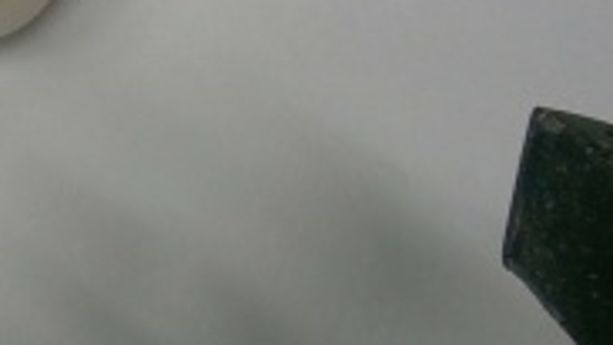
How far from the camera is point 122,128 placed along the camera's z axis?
0.599ft

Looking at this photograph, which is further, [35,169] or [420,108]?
[420,108]

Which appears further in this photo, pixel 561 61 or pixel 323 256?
pixel 561 61

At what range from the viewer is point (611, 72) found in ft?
0.692

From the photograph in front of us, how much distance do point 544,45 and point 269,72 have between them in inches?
2.94

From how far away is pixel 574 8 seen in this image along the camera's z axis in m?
0.220

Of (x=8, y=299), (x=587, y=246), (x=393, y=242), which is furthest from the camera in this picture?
(x=393, y=242)

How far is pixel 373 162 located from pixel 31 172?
0.085 metres

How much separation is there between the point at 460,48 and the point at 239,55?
6.0 centimetres

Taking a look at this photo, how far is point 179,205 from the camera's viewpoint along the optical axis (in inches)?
6.91

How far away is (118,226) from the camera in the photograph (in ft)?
0.560

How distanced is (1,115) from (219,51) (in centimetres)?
6.1

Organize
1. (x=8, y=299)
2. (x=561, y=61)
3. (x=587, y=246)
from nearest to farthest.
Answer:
1. (x=587, y=246)
2. (x=8, y=299)
3. (x=561, y=61)

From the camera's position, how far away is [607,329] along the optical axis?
0.294ft

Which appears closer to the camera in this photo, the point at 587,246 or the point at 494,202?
the point at 587,246

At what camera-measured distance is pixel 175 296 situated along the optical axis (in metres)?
0.165

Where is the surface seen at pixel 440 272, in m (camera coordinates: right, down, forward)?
(0.029, 0.022, 0.178)

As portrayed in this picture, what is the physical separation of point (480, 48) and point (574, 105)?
0.027 meters

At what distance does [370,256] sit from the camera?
177 mm

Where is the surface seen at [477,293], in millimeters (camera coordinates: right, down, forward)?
(37, 26, 177)

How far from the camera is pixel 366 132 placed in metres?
0.192

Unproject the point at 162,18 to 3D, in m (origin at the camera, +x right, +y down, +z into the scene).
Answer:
(-0.041, -0.044, 0.201)
